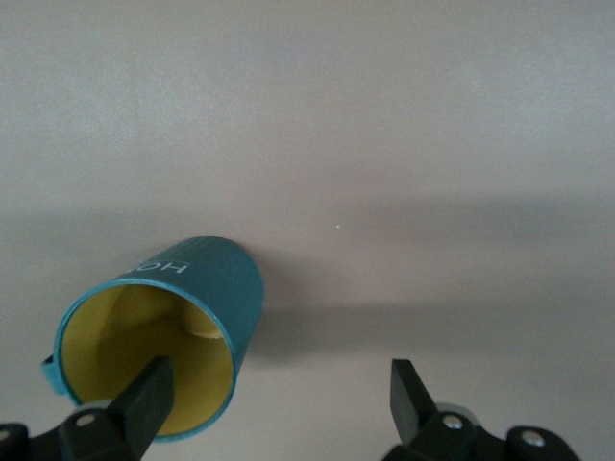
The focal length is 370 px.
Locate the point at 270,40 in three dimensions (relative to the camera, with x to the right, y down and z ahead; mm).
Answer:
(-23, -114, 220)

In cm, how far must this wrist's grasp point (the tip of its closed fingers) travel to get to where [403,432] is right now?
5.7

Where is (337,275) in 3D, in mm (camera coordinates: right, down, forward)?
(19, 29, 250)

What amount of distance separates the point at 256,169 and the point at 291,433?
7.77 inches

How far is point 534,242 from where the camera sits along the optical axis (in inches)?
9.42

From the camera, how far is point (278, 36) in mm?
219

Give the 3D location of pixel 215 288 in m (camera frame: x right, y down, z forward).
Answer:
(-0.046, 0.028, 0.183)

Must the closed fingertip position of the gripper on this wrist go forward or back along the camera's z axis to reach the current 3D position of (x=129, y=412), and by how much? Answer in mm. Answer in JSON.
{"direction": "back", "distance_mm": 50}

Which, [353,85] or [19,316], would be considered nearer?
[353,85]

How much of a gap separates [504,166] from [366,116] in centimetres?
9.2

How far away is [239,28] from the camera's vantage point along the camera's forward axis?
21.9 cm

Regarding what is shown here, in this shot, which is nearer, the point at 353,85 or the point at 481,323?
the point at 353,85

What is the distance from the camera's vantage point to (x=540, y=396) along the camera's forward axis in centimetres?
26.3

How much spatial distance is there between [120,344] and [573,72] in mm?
306

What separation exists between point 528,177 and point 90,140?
0.915 ft

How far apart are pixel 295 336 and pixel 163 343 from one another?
0.286ft

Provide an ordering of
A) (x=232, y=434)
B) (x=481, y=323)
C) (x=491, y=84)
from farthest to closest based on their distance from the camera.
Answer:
1. (x=232, y=434)
2. (x=481, y=323)
3. (x=491, y=84)

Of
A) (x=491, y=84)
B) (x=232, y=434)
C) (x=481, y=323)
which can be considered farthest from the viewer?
(x=232, y=434)

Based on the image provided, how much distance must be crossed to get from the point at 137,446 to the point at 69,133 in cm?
20.3

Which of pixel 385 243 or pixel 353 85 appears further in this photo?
pixel 385 243

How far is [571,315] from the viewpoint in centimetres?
24.9

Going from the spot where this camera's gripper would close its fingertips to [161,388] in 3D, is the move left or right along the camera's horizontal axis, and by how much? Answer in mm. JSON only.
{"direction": "left", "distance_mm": 45}

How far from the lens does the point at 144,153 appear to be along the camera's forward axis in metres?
0.238

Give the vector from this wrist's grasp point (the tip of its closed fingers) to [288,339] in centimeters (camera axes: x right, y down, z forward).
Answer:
(-0.4, 1.6, 9.8)

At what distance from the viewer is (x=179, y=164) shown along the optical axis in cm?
23.8

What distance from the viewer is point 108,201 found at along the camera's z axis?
0.806 feet

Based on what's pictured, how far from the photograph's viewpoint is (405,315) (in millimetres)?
254
